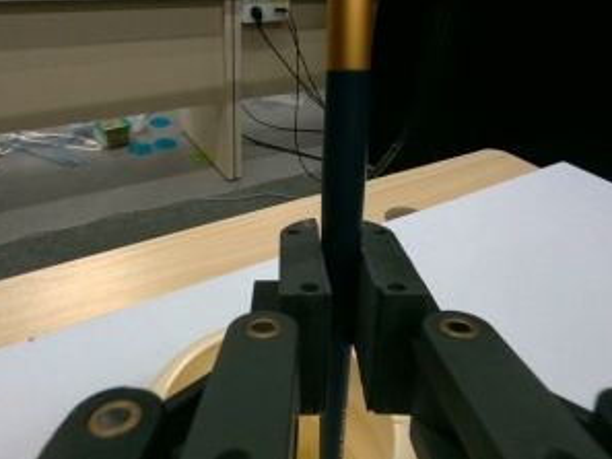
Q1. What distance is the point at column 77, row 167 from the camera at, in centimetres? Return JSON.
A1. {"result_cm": 177}

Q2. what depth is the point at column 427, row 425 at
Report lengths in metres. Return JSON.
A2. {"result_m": 0.07}

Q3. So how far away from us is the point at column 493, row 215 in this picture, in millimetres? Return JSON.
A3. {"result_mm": 451}

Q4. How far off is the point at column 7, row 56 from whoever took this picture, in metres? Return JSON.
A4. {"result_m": 1.18}

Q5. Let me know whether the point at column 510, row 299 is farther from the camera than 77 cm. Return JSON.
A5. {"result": false}

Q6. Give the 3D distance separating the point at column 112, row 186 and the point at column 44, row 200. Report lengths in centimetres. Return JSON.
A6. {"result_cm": 24}

